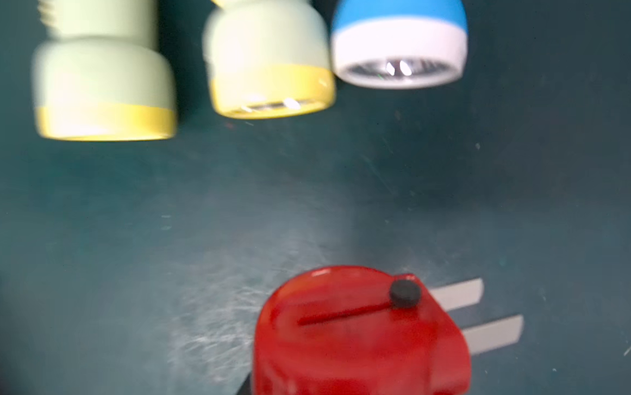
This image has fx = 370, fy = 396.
- point (x=488, y=314) depth (from camera) (mm): 171
- distance camera to point (x=300, y=263) (mm): 182
- the plug @ (x=495, y=335) to point (x=476, y=105) dist (mm): 101
- point (x=3, y=76) to point (x=488, y=314) dist (mm): 267
